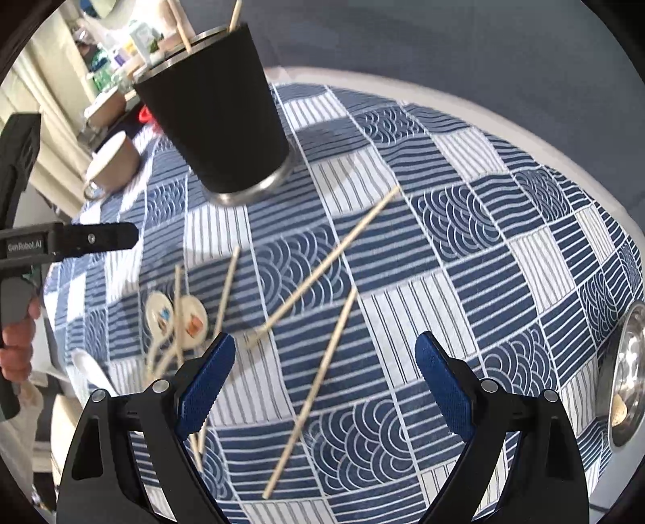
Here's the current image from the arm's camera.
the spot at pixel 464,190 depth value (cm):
21.0
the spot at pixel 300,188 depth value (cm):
23.7
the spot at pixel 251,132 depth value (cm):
18.2
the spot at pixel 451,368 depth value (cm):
7.9
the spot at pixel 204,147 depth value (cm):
17.5
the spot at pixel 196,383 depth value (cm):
7.4
